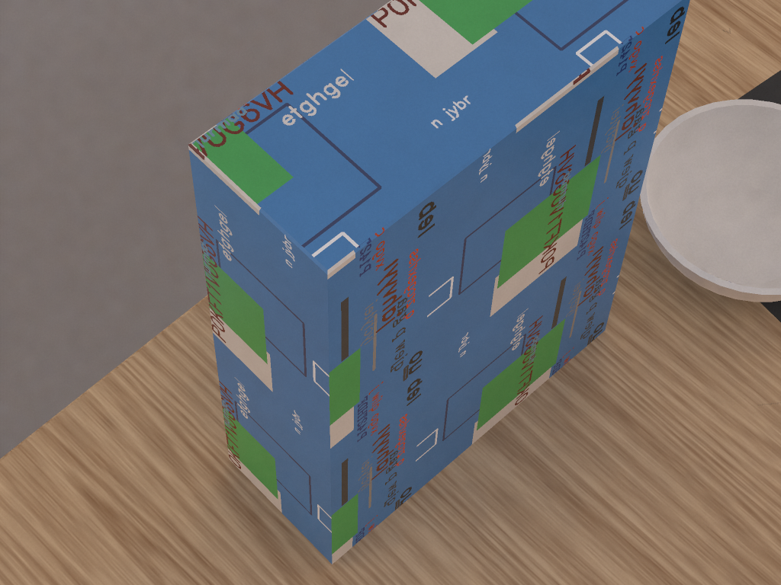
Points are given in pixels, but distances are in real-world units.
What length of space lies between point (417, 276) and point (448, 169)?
4.4 cm

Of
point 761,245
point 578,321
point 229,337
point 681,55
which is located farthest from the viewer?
point 681,55

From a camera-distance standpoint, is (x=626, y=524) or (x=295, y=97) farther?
(x=626, y=524)

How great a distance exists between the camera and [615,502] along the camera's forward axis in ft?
2.258

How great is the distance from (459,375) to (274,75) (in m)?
0.709

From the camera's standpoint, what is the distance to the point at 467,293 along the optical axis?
0.580 meters

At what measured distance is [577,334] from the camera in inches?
27.68

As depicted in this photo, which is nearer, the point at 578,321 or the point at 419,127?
the point at 419,127

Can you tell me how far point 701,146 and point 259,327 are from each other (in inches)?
10.62

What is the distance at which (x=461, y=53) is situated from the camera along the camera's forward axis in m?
0.530

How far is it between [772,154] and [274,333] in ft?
0.965

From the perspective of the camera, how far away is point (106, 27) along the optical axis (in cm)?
110.8

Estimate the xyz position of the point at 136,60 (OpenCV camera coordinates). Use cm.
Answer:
(-16.8, -15.3, 115.7)

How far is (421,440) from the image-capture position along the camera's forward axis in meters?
0.649

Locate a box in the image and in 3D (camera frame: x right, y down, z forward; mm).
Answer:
(420, 238), at (9, -16, 520)

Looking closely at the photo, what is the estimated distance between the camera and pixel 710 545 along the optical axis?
0.680 metres

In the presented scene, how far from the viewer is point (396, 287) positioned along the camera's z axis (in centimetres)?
53.2

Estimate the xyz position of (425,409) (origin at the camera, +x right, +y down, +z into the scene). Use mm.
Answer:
(13, 42, 629)
